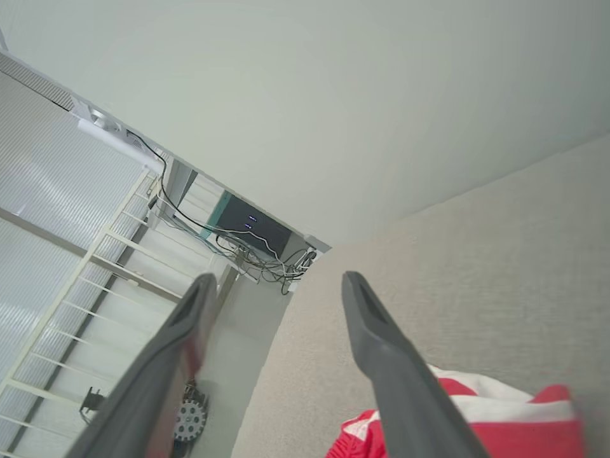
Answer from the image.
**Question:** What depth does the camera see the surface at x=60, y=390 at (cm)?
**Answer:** 160.8 centimeters.

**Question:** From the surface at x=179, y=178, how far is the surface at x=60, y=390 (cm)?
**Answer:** 156.6 centimeters.

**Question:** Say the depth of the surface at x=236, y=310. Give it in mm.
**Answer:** 2039 millimeters.

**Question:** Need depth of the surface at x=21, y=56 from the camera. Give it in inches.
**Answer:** 26.4 inches.

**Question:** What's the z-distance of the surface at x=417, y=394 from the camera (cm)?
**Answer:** 6.4 centimeters.

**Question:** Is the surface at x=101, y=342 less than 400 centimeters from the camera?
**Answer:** Yep.

